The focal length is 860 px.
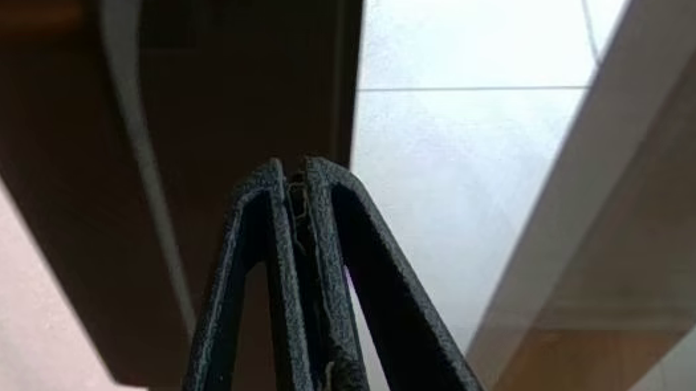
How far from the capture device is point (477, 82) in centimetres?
136.3

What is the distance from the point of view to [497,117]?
133.8cm

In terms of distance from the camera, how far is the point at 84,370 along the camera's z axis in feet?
3.63

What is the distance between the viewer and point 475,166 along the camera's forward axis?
1298mm

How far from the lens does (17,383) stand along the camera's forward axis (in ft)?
3.62

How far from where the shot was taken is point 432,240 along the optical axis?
125.1 cm

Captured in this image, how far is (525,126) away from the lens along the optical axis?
4.371ft

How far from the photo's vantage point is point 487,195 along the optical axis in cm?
128.0
